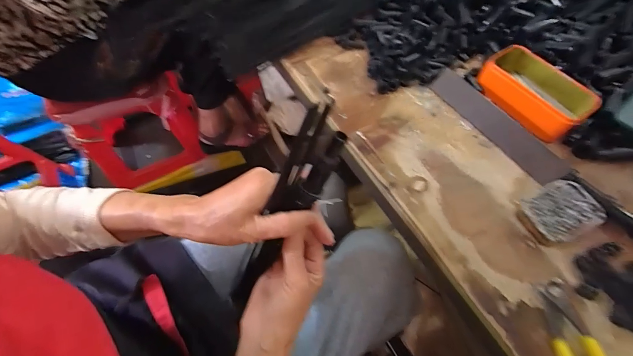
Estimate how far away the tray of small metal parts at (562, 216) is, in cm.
38.2
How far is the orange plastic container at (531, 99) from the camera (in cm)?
45.4
